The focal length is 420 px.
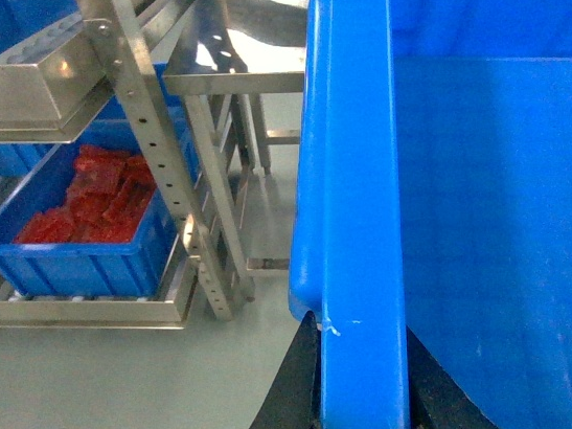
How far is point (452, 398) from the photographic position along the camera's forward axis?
0.07 meters

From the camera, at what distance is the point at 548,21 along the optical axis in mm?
273

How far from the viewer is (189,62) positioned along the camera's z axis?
0.74 metres

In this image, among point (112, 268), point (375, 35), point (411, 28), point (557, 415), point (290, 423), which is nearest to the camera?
point (290, 423)

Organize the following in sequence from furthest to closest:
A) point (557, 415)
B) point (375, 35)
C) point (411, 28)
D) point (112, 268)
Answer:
point (112, 268)
point (411, 28)
point (557, 415)
point (375, 35)

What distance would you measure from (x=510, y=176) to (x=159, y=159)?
63.7 centimetres

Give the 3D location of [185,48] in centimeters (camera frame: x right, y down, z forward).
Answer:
(-17.8, -29.5, 77.5)

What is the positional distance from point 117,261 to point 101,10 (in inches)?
18.57

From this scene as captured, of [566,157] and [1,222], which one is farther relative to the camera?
[1,222]

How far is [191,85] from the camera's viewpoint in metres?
0.72

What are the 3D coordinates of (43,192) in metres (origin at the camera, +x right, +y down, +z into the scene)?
(-0.580, -0.053, 1.047)

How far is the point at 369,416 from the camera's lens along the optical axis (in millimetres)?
64

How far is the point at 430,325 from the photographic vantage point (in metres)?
0.23

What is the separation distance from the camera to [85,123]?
22.84 inches

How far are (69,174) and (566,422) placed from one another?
3.852 ft

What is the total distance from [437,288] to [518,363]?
0.184ft

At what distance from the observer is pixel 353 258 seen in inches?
2.98

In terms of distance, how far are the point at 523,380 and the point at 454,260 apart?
7.2cm

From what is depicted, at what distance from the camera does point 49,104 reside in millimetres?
523

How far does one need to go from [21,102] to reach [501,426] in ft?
1.90

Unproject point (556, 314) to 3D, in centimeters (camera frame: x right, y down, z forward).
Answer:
(15.0, 5.5, 22.4)

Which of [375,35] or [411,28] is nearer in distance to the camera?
[375,35]

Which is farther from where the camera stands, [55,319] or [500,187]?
[55,319]
